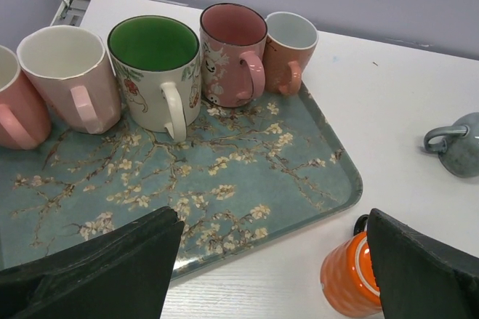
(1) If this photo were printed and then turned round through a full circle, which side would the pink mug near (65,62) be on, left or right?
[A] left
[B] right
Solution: A
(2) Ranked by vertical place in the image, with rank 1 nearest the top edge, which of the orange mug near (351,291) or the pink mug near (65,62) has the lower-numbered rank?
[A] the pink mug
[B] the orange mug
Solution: A
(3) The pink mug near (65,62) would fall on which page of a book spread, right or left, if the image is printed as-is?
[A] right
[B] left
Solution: B
